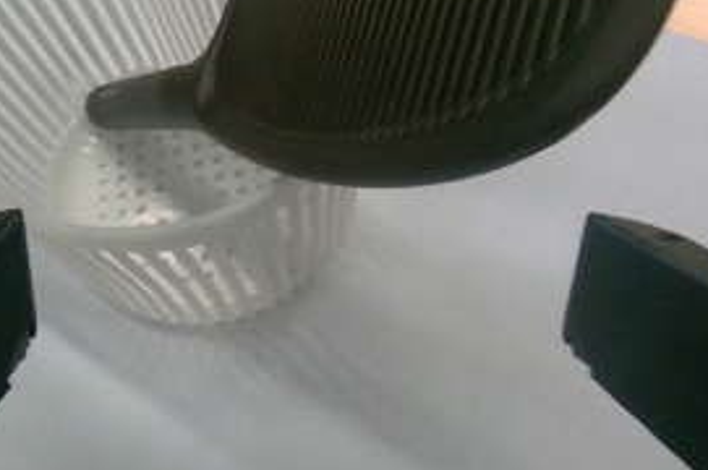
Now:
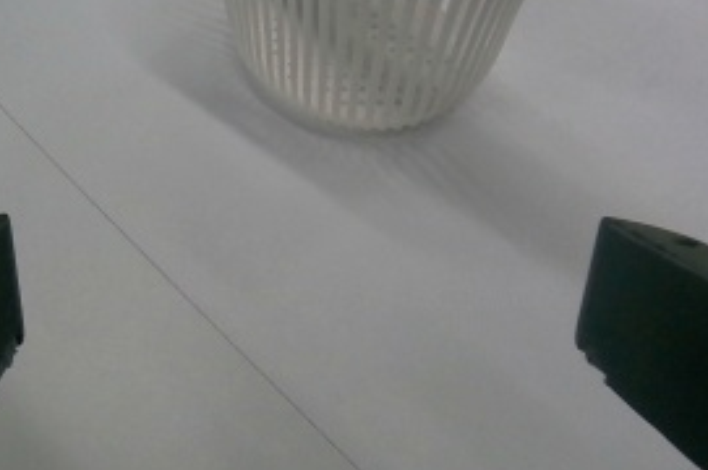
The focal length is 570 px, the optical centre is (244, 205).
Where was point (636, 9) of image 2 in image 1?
hidden
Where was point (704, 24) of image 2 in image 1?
hidden
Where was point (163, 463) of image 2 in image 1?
out of view
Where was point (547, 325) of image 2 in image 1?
out of view
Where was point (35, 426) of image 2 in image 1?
out of view
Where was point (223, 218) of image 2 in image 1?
out of view
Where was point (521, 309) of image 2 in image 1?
out of view
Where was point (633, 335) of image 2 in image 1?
on the gripper
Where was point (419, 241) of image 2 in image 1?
out of view
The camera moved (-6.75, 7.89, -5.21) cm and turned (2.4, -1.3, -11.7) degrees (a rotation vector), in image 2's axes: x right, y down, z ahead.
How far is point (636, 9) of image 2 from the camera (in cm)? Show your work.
Same point in image 1: hidden, so can't triangulate
Depth ≈ 27.5 cm
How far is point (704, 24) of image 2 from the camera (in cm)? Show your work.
Same point in image 1: hidden, so can't triangulate
Depth ≈ 26.6 cm
